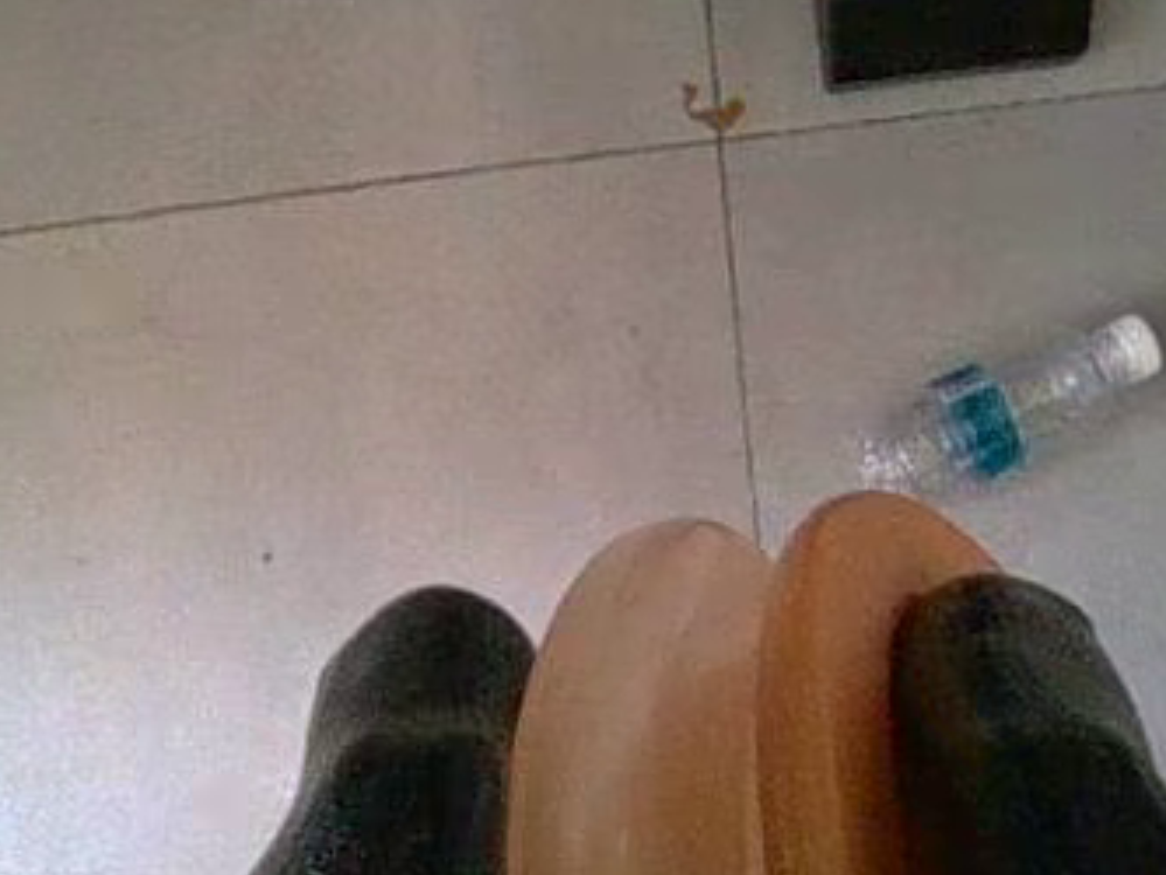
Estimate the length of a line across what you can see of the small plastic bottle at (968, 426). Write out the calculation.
Actual size ~ 13.1 cm
Edges: (862, 460), (1159, 367)
Apparent size = sqrt((1159 - 862)**2 + (460 - 367)**2) = 311 px
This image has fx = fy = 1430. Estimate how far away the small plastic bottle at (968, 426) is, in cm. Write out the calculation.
Distance = focal length * actual size / apparent size = 1430 * 13.1 / 311 = 60.2 cm
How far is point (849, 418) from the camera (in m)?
0.636
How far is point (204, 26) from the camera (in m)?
0.644
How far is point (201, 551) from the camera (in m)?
0.666
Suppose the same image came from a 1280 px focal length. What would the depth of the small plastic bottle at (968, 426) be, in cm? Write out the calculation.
Distance = focal length * actual size / apparent size = 1280 * 13.1 / 311 = 53.9 cm
